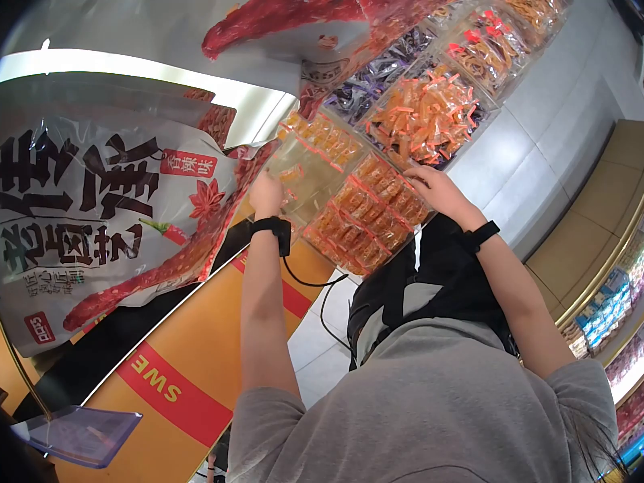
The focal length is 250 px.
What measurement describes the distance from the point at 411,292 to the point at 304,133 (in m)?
0.376

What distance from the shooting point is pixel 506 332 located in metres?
0.284

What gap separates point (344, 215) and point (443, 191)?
262mm

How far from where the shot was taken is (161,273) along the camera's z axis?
0.196 meters

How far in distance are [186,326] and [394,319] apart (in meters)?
0.305

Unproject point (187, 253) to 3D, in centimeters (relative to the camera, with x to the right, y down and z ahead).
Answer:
(-13.1, 1.2, 21.5)

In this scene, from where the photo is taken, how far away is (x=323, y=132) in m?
0.477

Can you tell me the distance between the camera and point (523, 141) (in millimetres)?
850

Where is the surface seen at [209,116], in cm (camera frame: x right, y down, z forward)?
(-12.3, -13.2, 22.1)

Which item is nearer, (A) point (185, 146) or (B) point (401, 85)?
(A) point (185, 146)

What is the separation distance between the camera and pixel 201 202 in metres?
0.185

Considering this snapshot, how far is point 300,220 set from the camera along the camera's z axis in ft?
2.231

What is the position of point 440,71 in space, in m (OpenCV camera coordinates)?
(0.244, -0.358, 0.385)

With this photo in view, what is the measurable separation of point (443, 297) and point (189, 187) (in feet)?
1.178

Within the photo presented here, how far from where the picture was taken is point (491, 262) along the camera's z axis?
0.296 m

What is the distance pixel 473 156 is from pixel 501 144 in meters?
0.181

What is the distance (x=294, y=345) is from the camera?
1.832 m

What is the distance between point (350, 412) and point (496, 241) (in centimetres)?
29.8

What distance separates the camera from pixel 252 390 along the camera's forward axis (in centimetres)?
21.4
